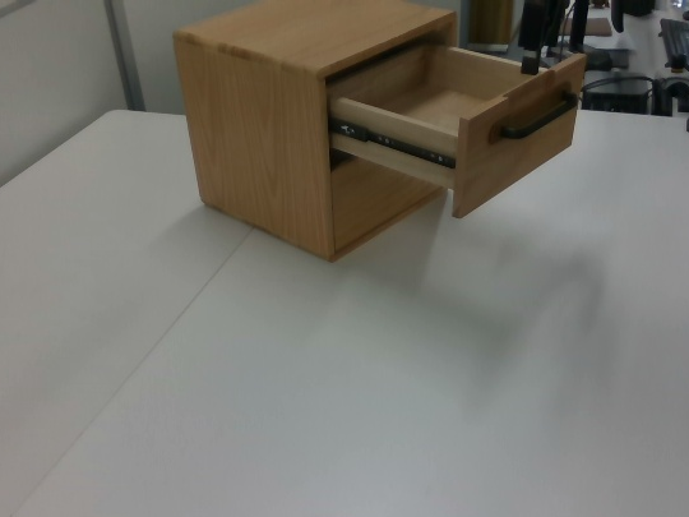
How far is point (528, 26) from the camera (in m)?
0.958
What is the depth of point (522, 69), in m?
1.014
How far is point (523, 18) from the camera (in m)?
0.956
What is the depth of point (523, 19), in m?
0.957
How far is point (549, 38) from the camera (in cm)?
107.3
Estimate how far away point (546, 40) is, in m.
1.076
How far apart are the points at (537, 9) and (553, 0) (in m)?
0.047
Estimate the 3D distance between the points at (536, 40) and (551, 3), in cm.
5.4
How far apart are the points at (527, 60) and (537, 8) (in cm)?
7.5
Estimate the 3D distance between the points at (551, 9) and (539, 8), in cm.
4.4
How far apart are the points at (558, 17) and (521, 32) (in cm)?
12.1
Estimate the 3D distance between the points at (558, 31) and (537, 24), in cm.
12.7
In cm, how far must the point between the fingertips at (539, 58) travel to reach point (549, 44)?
4.4
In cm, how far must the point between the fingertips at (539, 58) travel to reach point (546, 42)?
4.4
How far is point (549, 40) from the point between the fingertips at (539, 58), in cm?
4.4
